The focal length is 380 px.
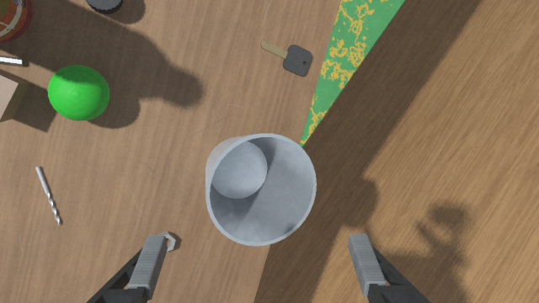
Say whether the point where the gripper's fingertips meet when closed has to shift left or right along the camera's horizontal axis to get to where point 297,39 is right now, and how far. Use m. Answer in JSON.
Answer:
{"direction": "right", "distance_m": 0.032}

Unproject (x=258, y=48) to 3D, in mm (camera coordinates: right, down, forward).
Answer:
(-10, -97, 355)

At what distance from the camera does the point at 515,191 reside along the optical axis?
0.530 m

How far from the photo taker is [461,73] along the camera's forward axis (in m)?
0.765

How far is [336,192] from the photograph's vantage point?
0.865m

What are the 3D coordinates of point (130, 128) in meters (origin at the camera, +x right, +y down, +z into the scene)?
(-0.121, -0.020, 0.330)

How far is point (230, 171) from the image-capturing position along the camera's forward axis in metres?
0.362

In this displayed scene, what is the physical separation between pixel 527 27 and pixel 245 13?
2.013ft

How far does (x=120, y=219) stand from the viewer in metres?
0.340

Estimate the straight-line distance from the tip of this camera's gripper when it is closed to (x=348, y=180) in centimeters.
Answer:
72.5

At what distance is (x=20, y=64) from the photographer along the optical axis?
0.957ft

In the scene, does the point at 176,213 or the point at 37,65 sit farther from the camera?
the point at 176,213

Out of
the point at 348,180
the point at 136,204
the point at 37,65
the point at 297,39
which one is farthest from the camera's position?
the point at 348,180

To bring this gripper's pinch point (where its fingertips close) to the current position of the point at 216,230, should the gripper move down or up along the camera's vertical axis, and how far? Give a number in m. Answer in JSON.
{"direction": "down", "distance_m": 0.041}

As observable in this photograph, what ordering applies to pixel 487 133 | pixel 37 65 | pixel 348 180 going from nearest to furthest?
1. pixel 37 65
2. pixel 487 133
3. pixel 348 180

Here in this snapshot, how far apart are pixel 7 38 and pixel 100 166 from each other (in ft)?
0.385

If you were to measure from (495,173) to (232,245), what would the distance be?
427 mm

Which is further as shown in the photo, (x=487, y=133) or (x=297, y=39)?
(x=487, y=133)

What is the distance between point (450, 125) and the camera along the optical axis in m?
0.703

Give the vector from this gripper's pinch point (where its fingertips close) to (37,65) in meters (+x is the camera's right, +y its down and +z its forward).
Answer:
(-0.179, -0.104, 0.145)

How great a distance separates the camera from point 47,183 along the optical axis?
0.316m

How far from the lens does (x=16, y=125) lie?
0.990ft

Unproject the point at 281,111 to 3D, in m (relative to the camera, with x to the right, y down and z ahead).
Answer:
(0.012, -0.039, 0.373)

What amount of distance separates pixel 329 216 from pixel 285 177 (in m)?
0.516

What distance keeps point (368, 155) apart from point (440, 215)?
0.269m

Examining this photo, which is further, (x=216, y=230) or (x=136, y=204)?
(x=216, y=230)

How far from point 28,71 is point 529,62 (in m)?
0.724
